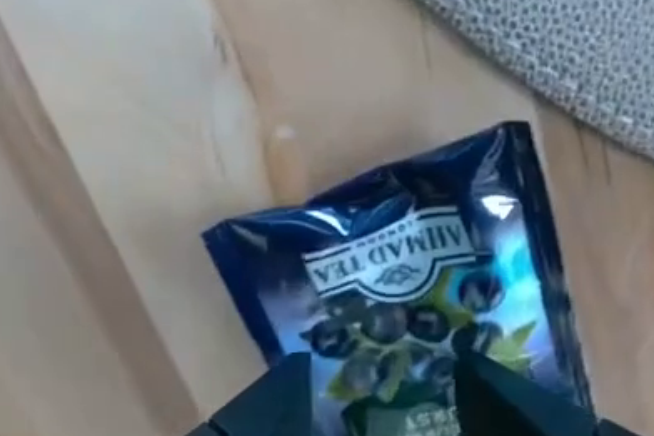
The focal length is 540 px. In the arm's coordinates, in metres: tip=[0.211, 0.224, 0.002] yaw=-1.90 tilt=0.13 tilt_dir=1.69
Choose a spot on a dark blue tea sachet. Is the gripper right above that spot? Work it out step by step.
Dark blue tea sachet: pixel (399, 354)
Going straight down, the gripper lands at: (394, 367)
Offset right in the image ≈ 0.001 m
Offset up in the image ≈ 0.003 m
Image right, in the arm's axes = (cos(yaw), sin(yaw)) = (cos(-1.90), sin(-1.90)) = (-0.323, -0.946)
Image up, in the arm's axes = (-sin(yaw), cos(yaw)) = (0.946, -0.323)
Move = offset right × image right + offset up × image up = 0.001 × (-0.323, -0.946) + 0.003 × (0.946, -0.323) = (0.003, -0.002) m
New position = tip + move = (0.211, 0.224) + (0.003, -0.002) = (0.214, 0.222) m
Distance to move = √(0.003² + (-0.002)²) = 0.004 m
Lined up (within 0.02 m)? 0.004 < 0.02, so yes
